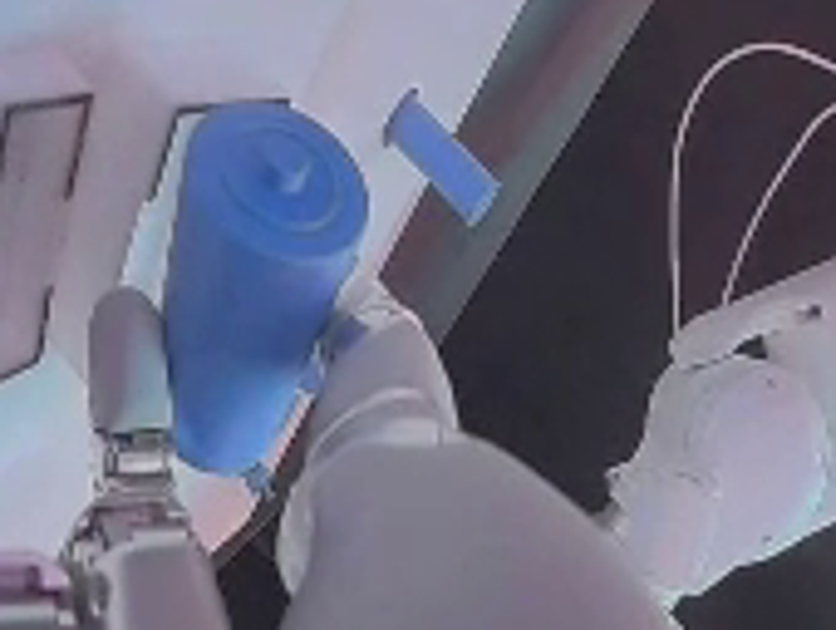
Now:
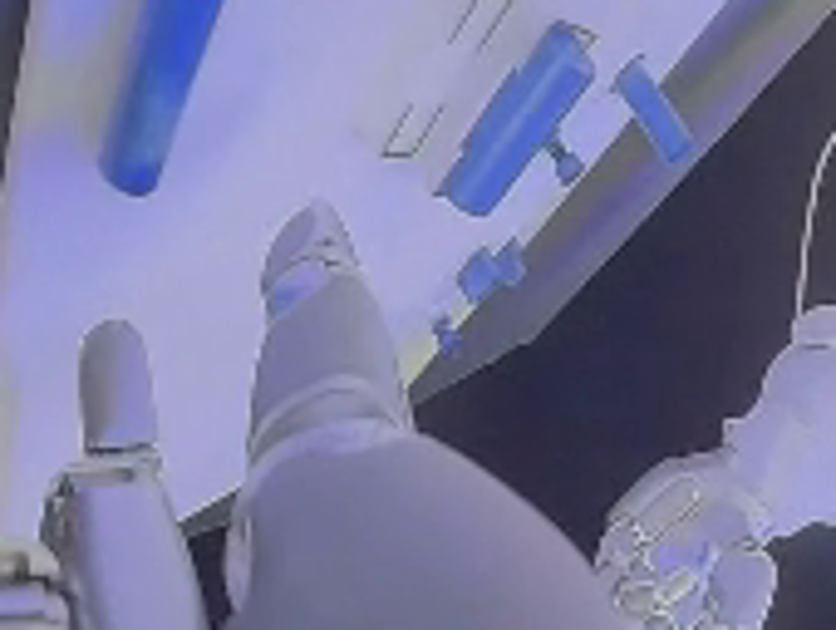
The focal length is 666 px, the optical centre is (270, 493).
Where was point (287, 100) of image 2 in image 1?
out of view
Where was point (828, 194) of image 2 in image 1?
[693, 172]
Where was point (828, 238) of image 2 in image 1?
[700, 222]
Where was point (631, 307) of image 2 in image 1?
[503, 342]
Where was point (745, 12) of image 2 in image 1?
[559, 1]
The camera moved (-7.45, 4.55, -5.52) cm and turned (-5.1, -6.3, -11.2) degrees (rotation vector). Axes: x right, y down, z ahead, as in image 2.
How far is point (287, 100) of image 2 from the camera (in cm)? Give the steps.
In image 1: out of view, so can't triangulate
Depth by eye ≈ 16.3 cm
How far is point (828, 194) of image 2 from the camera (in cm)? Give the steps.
In image 1: (693, 172)
Lens distortion: too large to triangulate
Depth by eye ≈ 54.8 cm
